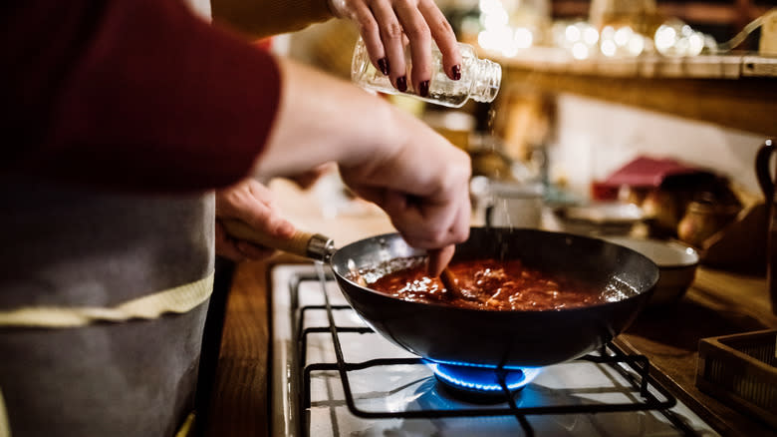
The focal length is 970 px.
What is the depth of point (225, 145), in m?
0.645
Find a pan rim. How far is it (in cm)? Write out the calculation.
Location: (479, 310)
Edges: (333, 271), (655, 280)
Size in the image = sqrt((655 - 333)**2 + (280 - 271)**2) = 322 px
Real size ~ 28.1 cm
Depth = focal length * real size / size in the image = 970 * 28.1 / 322 = 84.6 cm
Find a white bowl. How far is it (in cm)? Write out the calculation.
Location: (667, 263)
Edges: (607, 236), (687, 287)
Size in the image = sqrt((687 - 607)**2 + (287 - 236)**2) = 95 px
Real size ~ 10.5 cm
Depth = focal length * real size / size in the image = 970 * 10.5 / 95 = 107.2 cm
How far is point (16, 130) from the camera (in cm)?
61.6
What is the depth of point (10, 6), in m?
0.626
